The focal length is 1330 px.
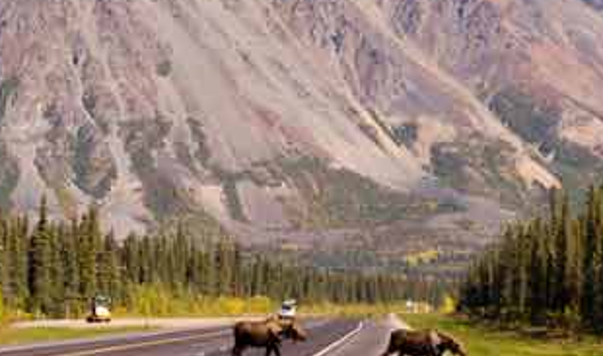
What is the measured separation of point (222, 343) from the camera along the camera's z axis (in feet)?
221

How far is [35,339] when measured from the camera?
71.6 meters

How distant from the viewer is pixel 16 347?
2358 inches

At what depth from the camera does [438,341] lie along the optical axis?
42312 millimetres

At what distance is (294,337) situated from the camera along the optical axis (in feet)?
150

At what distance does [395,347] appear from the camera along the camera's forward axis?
41.0 metres
